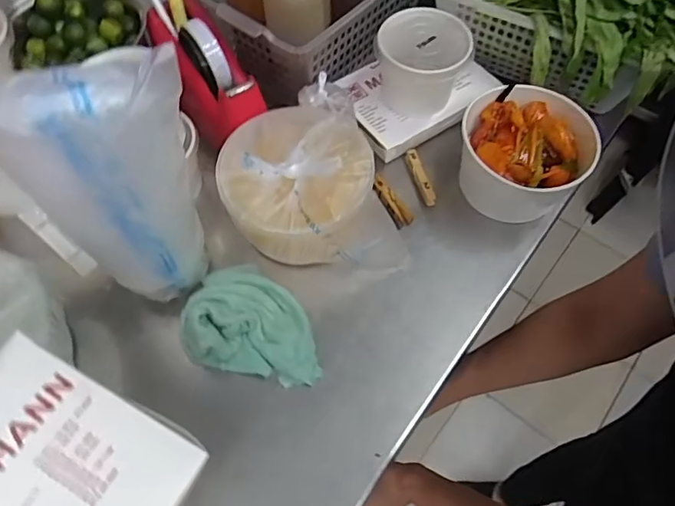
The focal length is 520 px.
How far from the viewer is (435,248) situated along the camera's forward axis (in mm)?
553

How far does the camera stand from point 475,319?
51.0 centimetres

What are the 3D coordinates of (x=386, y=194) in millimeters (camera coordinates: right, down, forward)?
(54, -64, 567)

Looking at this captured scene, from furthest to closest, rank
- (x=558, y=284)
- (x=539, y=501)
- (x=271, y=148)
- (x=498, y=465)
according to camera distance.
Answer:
(x=558, y=284), (x=498, y=465), (x=539, y=501), (x=271, y=148)

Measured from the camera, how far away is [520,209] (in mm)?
557

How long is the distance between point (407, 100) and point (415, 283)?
0.222m

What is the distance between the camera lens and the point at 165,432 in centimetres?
31.6

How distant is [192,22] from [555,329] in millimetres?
488

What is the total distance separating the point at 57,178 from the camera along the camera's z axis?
354 millimetres

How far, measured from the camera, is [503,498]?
107.9 centimetres

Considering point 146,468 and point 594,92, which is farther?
point 594,92

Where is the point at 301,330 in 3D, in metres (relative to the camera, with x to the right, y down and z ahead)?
(-0.035, 0.073, 0.493)

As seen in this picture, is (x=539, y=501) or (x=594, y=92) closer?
(x=594, y=92)

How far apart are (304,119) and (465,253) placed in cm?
21.9

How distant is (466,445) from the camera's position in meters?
1.320

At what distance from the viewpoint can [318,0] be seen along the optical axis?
21.15 inches

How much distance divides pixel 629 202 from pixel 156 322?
4.481 feet

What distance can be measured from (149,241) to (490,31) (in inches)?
17.66

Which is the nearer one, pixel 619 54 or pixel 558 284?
pixel 619 54

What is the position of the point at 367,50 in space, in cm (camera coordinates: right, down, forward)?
(3.7, -25.1, 64.6)

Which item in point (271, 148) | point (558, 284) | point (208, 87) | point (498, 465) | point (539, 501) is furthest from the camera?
point (558, 284)

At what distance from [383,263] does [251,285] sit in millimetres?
138

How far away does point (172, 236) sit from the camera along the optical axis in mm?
442
